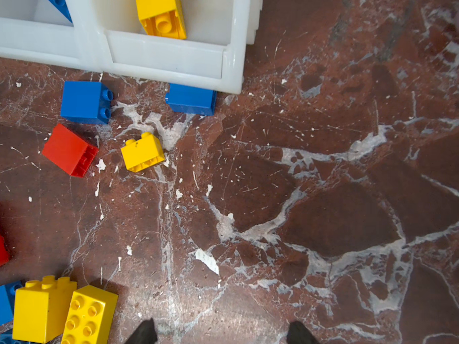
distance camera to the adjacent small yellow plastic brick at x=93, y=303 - 193 millimetres
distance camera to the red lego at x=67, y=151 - 208 millimetres
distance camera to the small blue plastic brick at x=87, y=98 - 207 millimetres
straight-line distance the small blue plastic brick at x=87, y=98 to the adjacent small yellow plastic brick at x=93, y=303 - 171 millimetres
